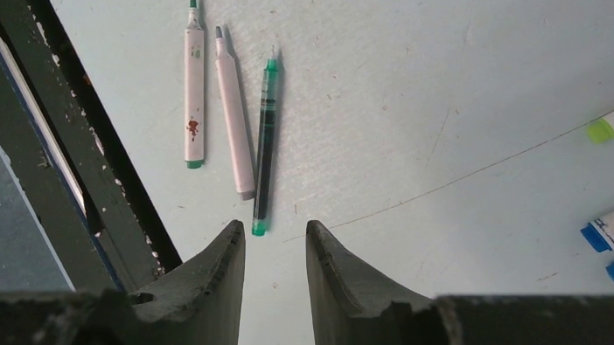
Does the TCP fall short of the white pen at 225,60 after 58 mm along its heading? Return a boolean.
True
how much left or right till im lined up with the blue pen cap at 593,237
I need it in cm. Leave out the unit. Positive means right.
+15.1
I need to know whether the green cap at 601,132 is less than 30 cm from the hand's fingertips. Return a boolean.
True
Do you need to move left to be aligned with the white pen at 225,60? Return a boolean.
True
